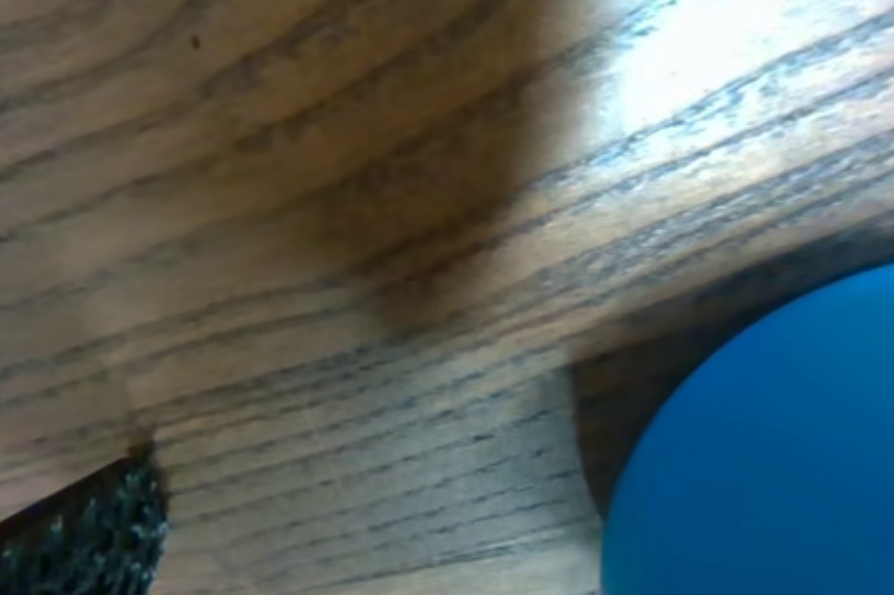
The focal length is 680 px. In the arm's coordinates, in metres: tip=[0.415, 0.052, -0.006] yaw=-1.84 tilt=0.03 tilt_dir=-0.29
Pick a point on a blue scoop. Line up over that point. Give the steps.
Blue scoop: at (882, 474)
Spot straight below the gripper: (468, 480)
Gap right in the image ~ 0.034 m
Gap up in the image ~ 0.032 m
Image right, in the arm's axes = (cos(yaw), sin(yaw)) = (cos(-1.84), sin(-1.84)) = (-0.266, -0.964)
Image up, in the arm's axes = (-sin(yaw), cos(yaw)) = (0.964, -0.266)
Move = gap right * image right + gap up * image up = 0.034 * (-0.266, -0.964) + 0.032 * (0.964, -0.266) = (0.022, -0.041) m
New position = tip + move = (0.415, 0.052) + (0.022, -0.041) = (0.437, 0.011) m
Length of the move = sqrt(0.022**2 + (-0.041)**2) = 0.047 m
Lined up before moving (within 0.02 m)? 0.047 >= 0.02, so no
